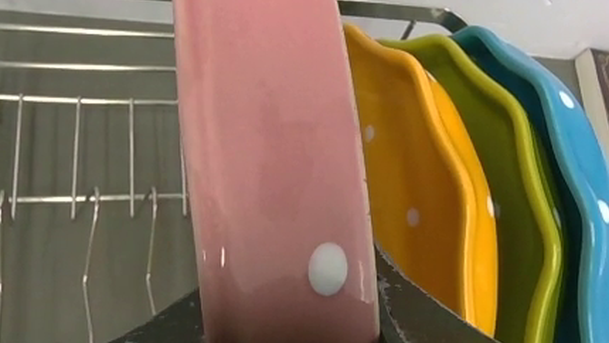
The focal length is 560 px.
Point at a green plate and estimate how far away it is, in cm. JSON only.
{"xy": [528, 231], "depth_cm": 18.3}
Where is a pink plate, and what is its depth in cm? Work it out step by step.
Position in the image: (274, 158)
Endpoints: (185, 168), (360, 149)
Apparent span = sqrt((360 - 185)^2 + (168 - 149)^2) = 176 px
Real span ≈ 2.5 cm
Distance from the camera = focal length * real span / apparent span = 560 * 2.5 / 176 = 8.0 cm
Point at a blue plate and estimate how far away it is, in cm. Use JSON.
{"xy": [591, 325], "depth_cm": 17.5}
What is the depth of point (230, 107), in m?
0.07
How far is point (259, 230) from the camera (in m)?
0.07
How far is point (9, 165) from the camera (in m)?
0.32
